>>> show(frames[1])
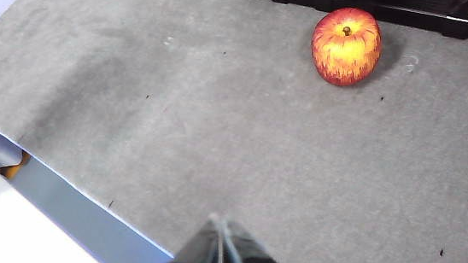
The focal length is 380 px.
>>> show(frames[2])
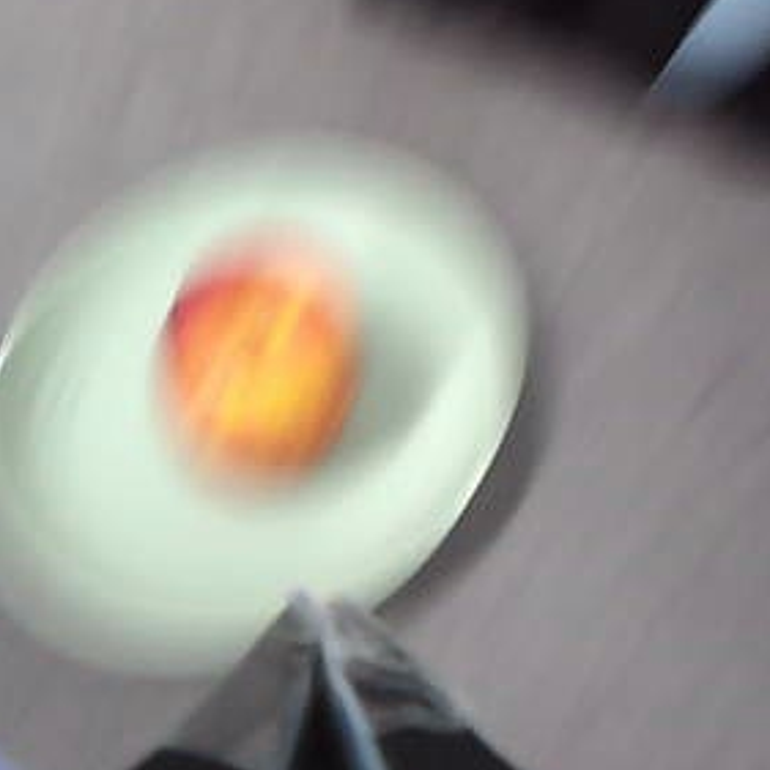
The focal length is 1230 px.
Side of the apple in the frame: left.
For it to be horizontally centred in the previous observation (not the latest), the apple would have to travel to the left.
